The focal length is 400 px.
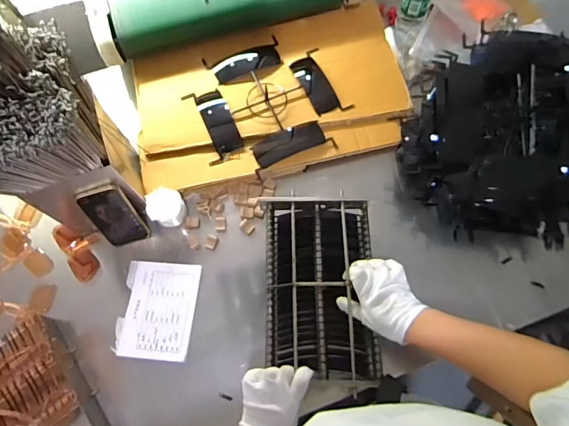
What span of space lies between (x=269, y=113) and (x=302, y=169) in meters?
0.136

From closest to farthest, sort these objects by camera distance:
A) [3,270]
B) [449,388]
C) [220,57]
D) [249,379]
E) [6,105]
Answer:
1. [6,105]
2. [249,379]
3. [3,270]
4. [220,57]
5. [449,388]

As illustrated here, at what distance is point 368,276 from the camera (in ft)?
2.118

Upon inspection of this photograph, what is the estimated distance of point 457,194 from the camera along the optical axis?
77.2 centimetres

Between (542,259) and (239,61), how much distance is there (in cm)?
81.7

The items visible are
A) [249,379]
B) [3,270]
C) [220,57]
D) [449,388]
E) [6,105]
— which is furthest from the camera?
[449,388]

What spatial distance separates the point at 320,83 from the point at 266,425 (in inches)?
29.66

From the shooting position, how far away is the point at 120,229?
2.537 feet

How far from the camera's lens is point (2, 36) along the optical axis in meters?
0.468

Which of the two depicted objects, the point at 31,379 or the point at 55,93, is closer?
the point at 55,93

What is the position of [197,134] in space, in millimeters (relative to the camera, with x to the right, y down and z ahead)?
(-182, -164, 848)

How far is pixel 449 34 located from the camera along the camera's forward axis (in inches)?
35.46

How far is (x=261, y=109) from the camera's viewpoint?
2.809 feet

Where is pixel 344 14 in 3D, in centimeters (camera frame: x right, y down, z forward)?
(14.1, -46.9, 95.8)

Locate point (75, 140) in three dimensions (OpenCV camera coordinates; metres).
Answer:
(-0.287, -0.100, 0.557)

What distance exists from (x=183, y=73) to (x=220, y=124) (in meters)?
0.143

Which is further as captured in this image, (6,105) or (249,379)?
(249,379)

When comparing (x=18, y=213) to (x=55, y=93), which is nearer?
(x=55, y=93)

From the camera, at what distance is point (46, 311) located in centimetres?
75.9

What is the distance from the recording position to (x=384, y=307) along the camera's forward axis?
0.637 meters

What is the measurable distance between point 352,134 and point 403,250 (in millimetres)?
292

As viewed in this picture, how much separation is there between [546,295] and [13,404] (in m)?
0.923

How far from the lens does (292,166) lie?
84.3 cm
